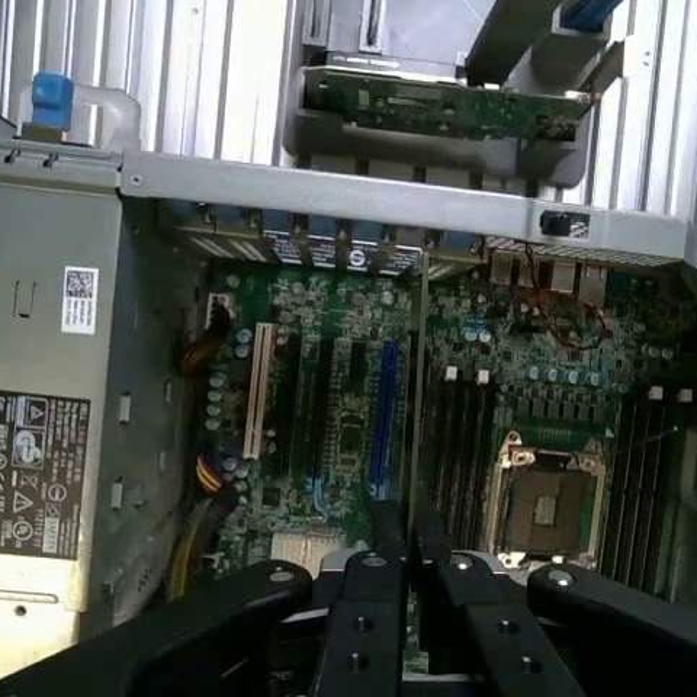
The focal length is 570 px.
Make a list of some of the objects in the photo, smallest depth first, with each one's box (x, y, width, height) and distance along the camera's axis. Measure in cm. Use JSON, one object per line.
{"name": "green circuit board", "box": [305, 67, 287, 74], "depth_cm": 33.5}
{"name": "green motherboard", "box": [199, 261, 495, 313], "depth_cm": 37.5}
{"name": "computer processor", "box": [485, 430, 122, 138], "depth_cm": 38.6}

